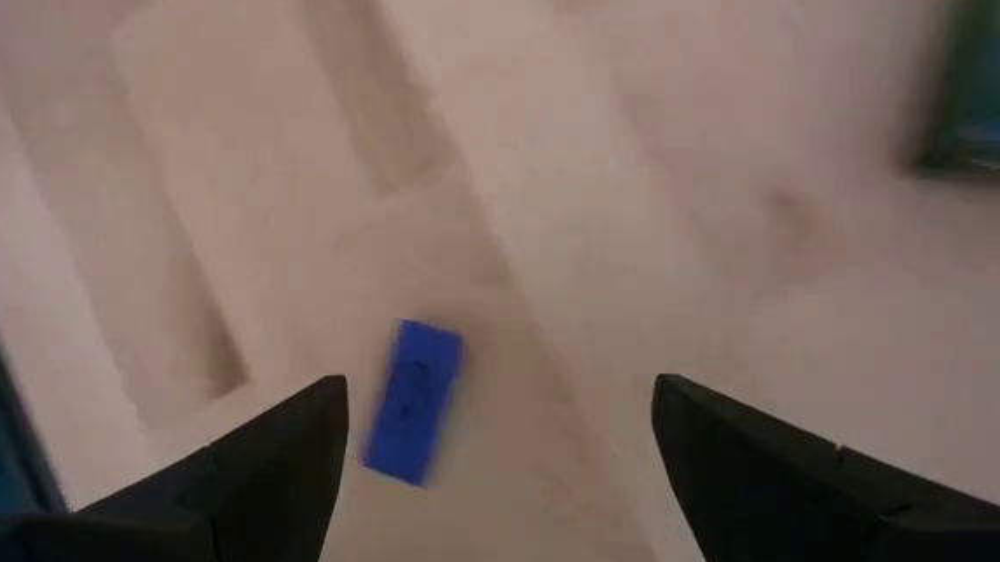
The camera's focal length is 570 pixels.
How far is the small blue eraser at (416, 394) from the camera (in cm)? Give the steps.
Actual span: about 4.9 cm
Endpoints: (393, 477), (436, 326)
Span in pixels = sqrt((436 - 393)^2 + (477 - 326)^2) = 157 px
Distance = focal length * actual span / span in pixels = 570 * 4.9 / 157 = 17.8 cm
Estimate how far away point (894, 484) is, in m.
0.064
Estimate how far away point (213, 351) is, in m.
0.192
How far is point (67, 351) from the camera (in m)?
0.207
